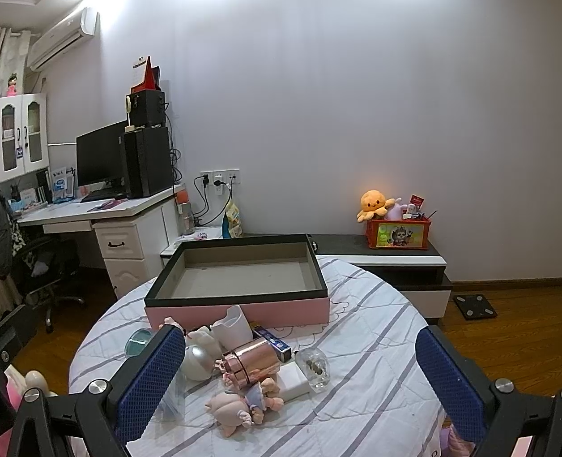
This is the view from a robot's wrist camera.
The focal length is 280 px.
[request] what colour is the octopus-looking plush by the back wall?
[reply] orange
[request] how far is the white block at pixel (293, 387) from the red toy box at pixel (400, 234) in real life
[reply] Roughly 123.9 centimetres.
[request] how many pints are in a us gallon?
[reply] there are 8 pints in a us gallon.
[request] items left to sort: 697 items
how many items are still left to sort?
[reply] there are 697 items left to sort.
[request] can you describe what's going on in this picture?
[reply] a robot's gripper fingers reach in over a round table holding an open bin and a pile of small items, with a desk and a low cabinet along the wall behind.
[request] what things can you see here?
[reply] a round table, an open bin, a white cup, a shiny pinkish jar, soft toys, a monitor, black speakers, a desk, an office chair and an air conditioner.
